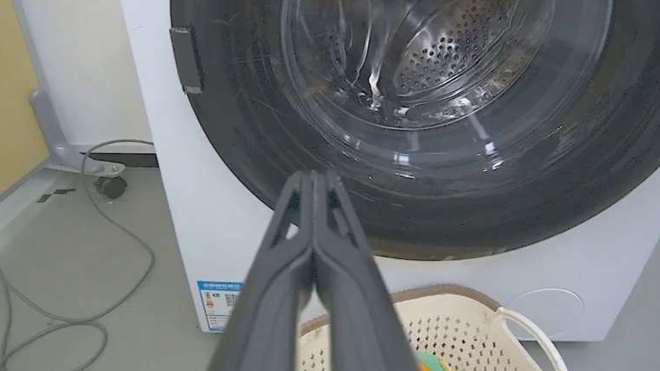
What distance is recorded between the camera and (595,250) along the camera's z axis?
0.540 meters

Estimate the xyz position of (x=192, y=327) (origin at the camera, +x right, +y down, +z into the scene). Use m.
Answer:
(-0.234, 0.240, 0.721)

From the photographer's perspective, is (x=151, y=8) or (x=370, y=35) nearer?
(x=151, y=8)

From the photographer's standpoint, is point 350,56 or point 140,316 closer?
point 350,56

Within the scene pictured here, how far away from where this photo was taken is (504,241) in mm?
469

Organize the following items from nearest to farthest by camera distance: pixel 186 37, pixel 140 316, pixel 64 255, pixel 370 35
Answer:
pixel 186 37
pixel 370 35
pixel 140 316
pixel 64 255

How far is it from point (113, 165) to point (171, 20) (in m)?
0.822

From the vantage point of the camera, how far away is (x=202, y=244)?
0.564m

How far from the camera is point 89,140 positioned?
1.108 metres

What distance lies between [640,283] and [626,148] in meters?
0.503

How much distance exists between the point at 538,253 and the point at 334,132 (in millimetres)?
307

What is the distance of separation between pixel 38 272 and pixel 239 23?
75.4 centimetres

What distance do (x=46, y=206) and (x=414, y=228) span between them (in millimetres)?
976

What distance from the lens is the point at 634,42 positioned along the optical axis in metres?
0.366

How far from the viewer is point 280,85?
0.436m

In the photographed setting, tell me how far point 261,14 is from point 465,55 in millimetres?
224

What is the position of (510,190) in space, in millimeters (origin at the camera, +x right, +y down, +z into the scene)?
(192, 5, 453)

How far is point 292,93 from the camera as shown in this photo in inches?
17.59

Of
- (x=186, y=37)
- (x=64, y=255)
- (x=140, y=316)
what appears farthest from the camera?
(x=64, y=255)

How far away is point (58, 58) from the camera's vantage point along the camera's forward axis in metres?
0.978

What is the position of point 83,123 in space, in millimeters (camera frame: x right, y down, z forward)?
(-648, -162, 1078)

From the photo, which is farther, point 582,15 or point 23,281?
point 23,281

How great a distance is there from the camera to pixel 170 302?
76.8cm
